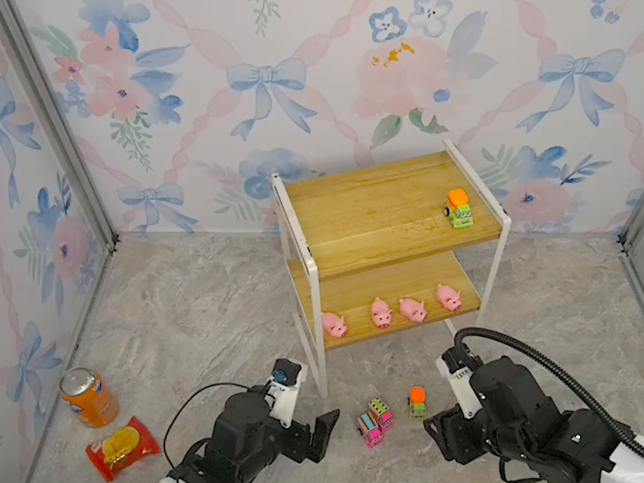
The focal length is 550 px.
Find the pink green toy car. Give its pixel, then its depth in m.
(379, 411), 0.927 m
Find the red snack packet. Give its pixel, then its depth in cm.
(130, 442), 90.2 cm
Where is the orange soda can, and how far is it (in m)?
(85, 389), 0.862 m
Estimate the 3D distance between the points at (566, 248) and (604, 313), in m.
0.182
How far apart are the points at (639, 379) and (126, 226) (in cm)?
110.8
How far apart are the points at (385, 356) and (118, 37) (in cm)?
72.5
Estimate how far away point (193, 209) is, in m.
1.210
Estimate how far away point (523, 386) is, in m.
0.604
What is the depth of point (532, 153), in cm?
109.5
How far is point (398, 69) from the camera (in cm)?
96.1
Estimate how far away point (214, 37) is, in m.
0.923
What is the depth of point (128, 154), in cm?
109.7
